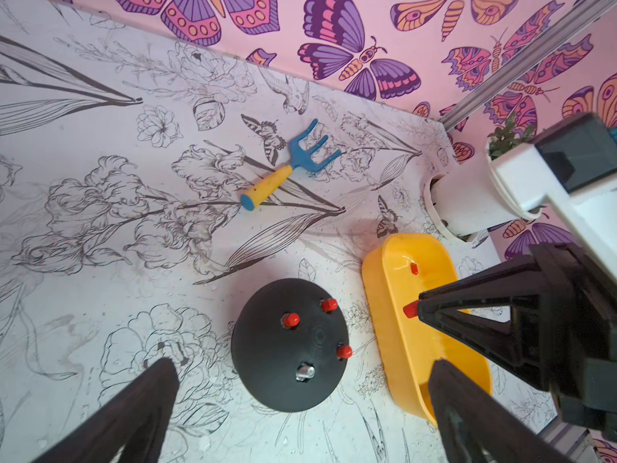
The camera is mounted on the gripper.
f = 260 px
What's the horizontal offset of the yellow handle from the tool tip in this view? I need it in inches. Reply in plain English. The left/right gap between the gripper fingers and the yellow handle measures 2.7 inches to the left.
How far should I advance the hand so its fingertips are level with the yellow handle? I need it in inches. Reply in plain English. The approach-axis offset between the TCP and the yellow handle is 10.7 inches.
